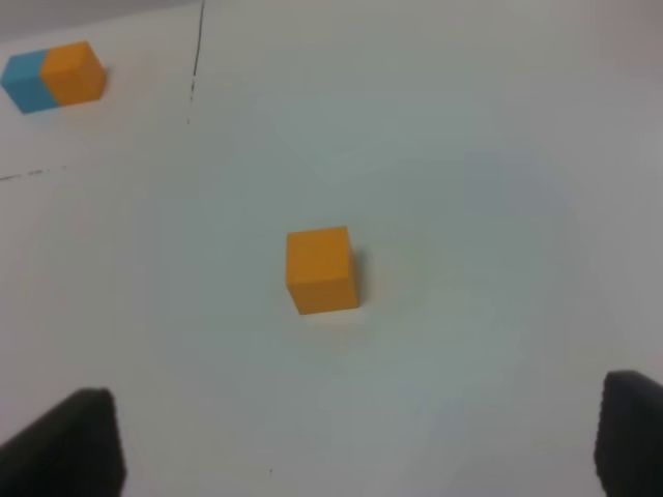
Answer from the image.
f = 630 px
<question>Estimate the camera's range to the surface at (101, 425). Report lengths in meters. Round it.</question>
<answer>Roughly 0.11 meters</answer>
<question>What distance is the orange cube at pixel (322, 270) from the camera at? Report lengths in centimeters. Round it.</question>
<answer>Roughly 33 centimeters</answer>
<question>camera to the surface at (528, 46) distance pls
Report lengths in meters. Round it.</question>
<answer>Roughly 0.48 meters</answer>
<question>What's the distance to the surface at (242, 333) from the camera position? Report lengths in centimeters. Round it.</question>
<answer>Roughly 36 centimeters</answer>
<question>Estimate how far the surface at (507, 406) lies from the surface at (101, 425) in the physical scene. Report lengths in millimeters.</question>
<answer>Roughly 240 millimeters</answer>
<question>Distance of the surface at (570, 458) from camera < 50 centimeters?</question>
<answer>Yes</answer>
